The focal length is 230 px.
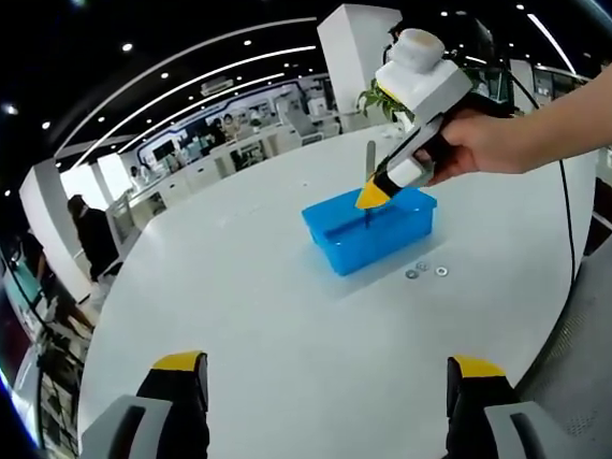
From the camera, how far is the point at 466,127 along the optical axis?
0.137 meters

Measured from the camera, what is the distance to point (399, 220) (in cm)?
27.3

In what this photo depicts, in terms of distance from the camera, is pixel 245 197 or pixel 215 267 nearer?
pixel 215 267

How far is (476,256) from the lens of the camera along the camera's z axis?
237 millimetres

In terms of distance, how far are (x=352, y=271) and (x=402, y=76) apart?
0.231 m

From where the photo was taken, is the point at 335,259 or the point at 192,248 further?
the point at 192,248

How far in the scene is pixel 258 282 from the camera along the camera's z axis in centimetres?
33.0

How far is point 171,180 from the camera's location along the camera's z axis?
225.9 cm

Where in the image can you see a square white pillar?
[351,48]

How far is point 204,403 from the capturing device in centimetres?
7.3

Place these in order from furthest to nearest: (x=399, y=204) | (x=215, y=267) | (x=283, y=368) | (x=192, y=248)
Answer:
1. (x=192, y=248)
2. (x=215, y=267)
3. (x=399, y=204)
4. (x=283, y=368)

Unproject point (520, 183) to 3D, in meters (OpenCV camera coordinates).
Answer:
(0.487, -0.123, 0.342)

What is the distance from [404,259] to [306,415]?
223mm

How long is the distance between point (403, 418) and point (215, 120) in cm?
490.2

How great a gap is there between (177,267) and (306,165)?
54.3 cm

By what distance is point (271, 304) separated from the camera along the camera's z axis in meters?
0.283

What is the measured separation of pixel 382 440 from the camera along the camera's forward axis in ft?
0.374

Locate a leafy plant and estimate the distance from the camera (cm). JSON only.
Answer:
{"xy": [380, 99], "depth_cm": 64.4}

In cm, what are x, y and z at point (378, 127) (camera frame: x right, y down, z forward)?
(38.7, -57.6, 112.9)
